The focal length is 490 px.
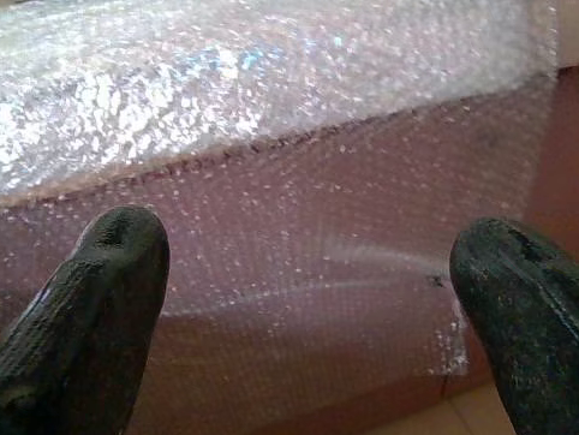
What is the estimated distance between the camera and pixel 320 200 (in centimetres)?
36.3

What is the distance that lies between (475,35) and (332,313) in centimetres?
28.8

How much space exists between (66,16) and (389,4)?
0.234m

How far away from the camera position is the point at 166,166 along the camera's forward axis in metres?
0.307

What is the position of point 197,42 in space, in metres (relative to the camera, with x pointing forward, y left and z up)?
(0.292, 0.056, 0.106)

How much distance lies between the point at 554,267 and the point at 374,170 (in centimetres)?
28.0

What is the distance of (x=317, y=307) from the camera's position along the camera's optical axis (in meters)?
0.480

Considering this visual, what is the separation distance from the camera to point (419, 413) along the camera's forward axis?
0.854 m

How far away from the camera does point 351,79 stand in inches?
12.15

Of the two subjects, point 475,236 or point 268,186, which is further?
point 268,186

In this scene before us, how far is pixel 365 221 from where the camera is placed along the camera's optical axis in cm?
39.0

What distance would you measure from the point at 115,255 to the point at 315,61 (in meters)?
0.252

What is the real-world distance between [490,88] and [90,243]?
0.320 meters

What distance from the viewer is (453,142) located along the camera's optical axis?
35.2cm

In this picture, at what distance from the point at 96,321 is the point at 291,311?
420 mm

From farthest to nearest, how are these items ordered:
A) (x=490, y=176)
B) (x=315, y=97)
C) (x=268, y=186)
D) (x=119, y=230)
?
(x=490, y=176), (x=268, y=186), (x=315, y=97), (x=119, y=230)

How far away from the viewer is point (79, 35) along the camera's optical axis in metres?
0.317

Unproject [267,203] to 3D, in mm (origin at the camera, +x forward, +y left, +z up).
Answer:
(354, 16, 10)

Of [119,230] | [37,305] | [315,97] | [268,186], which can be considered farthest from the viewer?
[268,186]

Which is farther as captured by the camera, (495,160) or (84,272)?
(495,160)

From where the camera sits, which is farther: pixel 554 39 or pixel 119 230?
pixel 554 39

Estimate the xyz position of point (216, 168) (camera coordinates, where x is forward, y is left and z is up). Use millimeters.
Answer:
(320, 48, 32)

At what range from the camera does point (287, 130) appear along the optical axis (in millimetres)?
310
